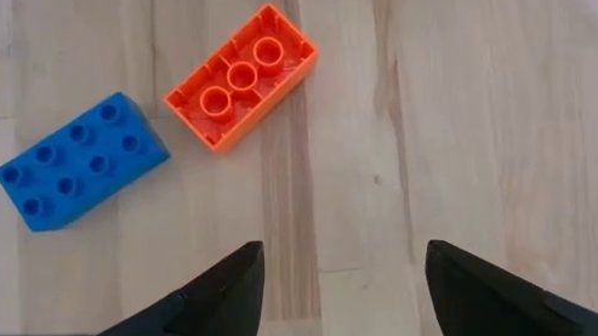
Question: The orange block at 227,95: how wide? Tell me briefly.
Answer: The orange block at 227,95: about 3.4 cm.

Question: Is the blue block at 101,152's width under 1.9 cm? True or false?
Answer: False.

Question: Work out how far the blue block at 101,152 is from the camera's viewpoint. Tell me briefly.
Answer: The depth is 16.7 cm.

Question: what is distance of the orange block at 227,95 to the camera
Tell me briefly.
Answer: Estimated at 17.1 cm.

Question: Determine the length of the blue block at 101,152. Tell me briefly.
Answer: Approximately 6.3 cm.

